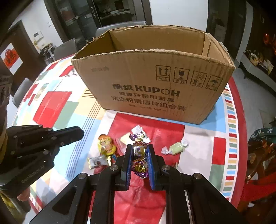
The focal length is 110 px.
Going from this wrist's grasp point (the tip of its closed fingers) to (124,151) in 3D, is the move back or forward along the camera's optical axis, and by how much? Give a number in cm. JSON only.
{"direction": "forward", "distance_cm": 6.7}

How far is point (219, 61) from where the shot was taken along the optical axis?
0.242 ft

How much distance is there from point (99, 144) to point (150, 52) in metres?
0.184

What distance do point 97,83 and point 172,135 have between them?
0.172m

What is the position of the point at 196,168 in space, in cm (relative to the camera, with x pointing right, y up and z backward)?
(10.7, -9.4, -16.5)

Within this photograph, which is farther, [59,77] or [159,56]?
[59,77]

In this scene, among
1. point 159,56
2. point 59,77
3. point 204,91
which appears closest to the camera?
point 159,56

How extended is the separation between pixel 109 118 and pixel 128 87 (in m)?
0.115

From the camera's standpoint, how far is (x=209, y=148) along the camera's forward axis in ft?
0.577

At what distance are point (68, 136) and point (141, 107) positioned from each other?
0.446 feet

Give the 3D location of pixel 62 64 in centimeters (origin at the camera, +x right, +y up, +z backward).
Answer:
(-53.8, 38.3, -52.5)

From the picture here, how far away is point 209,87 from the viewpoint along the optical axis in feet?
0.354

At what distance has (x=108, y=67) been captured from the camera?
12.6 centimetres

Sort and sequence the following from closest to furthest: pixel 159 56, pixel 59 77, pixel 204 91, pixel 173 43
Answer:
pixel 159 56 < pixel 204 91 < pixel 173 43 < pixel 59 77

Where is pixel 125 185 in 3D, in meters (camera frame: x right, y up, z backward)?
(-0.010, -0.048, -0.066)

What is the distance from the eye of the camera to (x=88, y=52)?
156mm

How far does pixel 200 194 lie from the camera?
47 millimetres

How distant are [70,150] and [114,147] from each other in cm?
12.8

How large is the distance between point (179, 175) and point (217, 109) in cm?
22.6

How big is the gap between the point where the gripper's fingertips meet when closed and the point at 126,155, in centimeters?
3.5

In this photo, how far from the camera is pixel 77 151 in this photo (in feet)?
0.710

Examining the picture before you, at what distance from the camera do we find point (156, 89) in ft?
0.469

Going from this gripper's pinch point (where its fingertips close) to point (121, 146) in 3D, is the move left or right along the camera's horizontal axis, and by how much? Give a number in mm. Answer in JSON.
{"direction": "left", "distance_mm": 37}

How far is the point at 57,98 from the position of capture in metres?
0.331

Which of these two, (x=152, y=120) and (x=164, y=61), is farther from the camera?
(x=152, y=120)

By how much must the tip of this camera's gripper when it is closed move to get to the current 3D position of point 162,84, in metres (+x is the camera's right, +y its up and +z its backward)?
(0.029, 0.081, -0.001)

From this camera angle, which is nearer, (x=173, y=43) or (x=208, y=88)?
(x=208, y=88)
